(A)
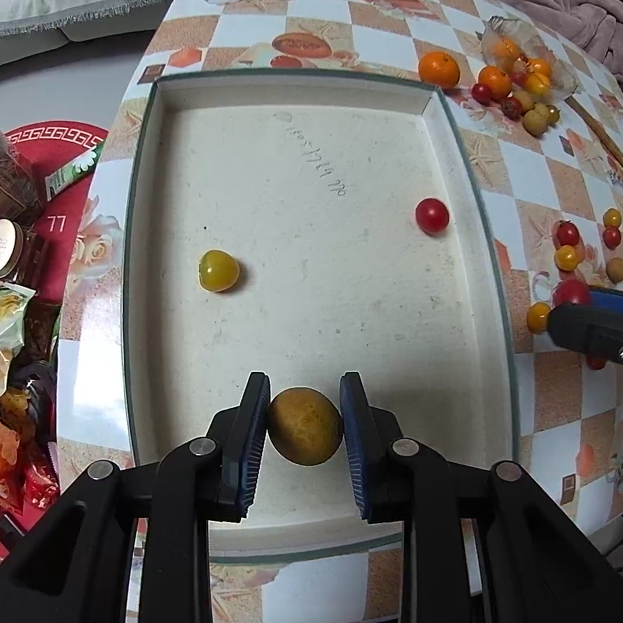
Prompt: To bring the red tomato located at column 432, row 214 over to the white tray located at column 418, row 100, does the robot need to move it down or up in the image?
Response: Up.

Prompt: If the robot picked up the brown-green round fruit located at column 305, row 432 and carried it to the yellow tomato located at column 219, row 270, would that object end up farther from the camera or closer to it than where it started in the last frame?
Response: Farther.

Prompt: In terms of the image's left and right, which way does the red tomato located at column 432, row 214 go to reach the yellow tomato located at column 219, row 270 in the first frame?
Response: Left.

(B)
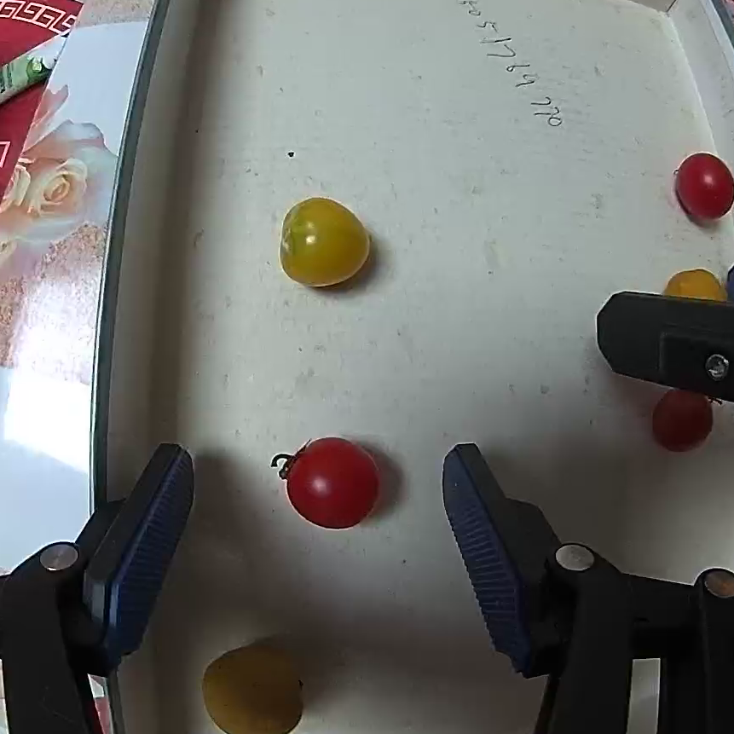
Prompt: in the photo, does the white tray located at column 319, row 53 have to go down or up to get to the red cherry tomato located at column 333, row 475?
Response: Down.

